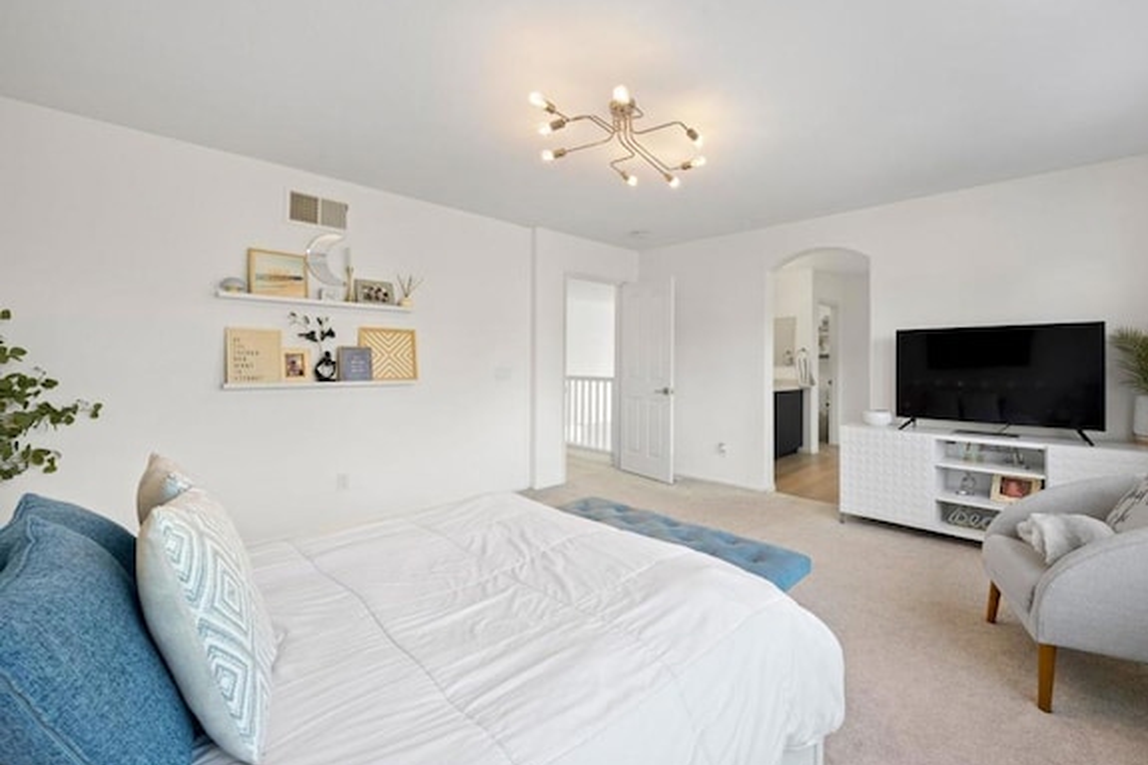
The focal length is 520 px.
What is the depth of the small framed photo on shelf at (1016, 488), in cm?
324.6
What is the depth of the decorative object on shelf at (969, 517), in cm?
346.0
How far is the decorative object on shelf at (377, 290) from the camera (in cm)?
370.0
